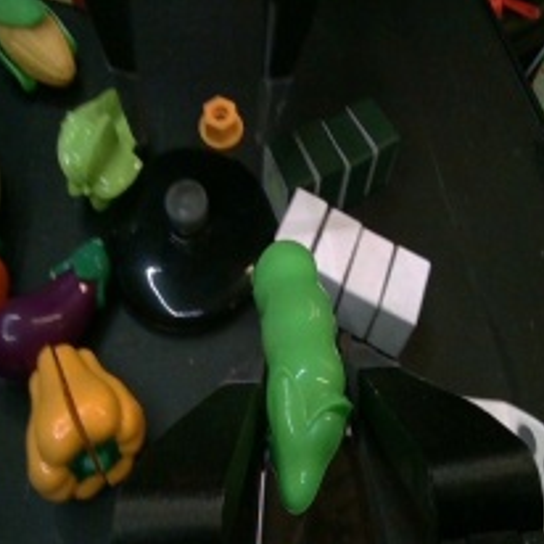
Looking at this photo, would you say point (423, 56) is nearer to the camera than the eggplant near (46, 318)?
a: No b: Yes
a

Estimate how far the eggplant near (46, 318) lies from the yellow pepper near (77, 413) in the physical scene.
a: 58 mm b: 84 mm
a

the depth at point (48, 252)?
a: 287 mm b: 134 mm
a

140 mm — is the yellow pepper near (77, 413) closer than that to the camera?
a: No b: Yes
a

Relative to point (178, 349), how far back does point (27, 69) sit?
a: 48 mm b: 87 mm
a

Estimate the distance from the camera to point (397, 209).
a: 147 mm b: 342 mm c: 521 mm d: 224 mm
b

How far apart, point to point, are point (27, 69) and point (178, 349)?
a: 313 mm b: 492 mm c: 199 mm d: 773 mm
c

